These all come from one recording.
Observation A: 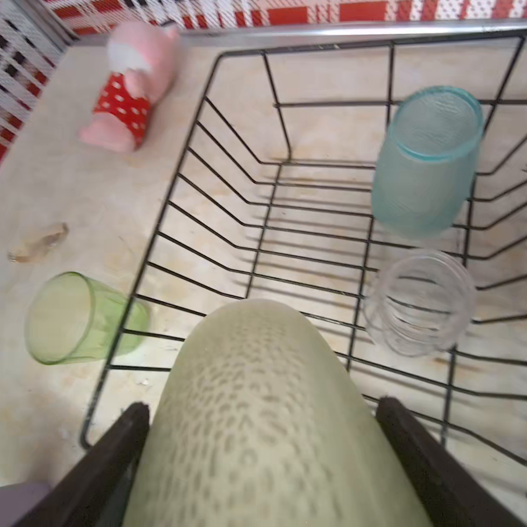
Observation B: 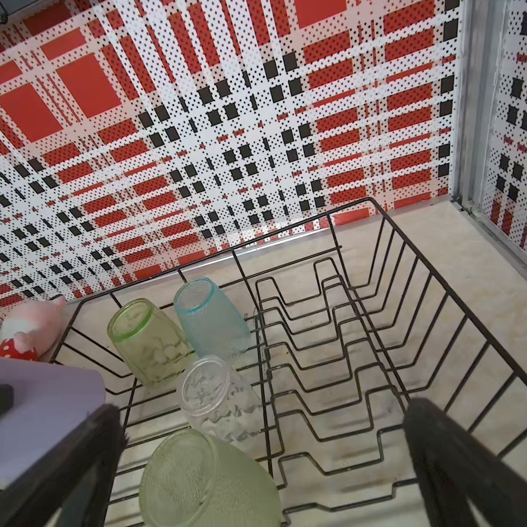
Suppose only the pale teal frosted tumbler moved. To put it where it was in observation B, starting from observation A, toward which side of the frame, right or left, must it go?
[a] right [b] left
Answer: b
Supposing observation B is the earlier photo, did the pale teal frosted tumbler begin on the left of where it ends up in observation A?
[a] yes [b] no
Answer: a
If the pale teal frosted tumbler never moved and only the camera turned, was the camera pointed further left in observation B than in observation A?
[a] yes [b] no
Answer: b
